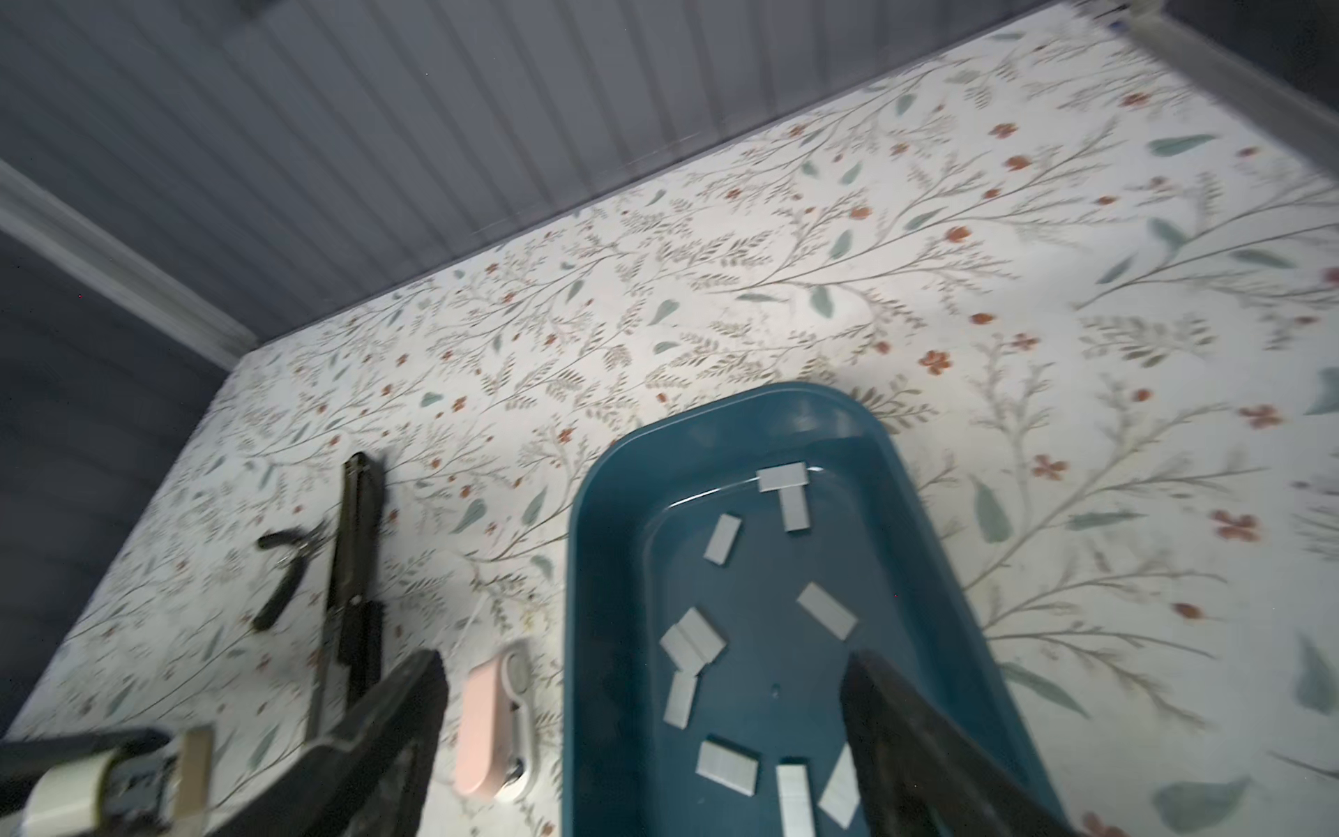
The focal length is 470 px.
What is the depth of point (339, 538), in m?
0.39
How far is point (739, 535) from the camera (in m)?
0.27
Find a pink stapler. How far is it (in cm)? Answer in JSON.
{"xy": [495, 751], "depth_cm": 23.6}
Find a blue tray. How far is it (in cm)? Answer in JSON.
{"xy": [662, 483], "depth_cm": 28.8}
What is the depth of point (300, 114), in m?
0.53
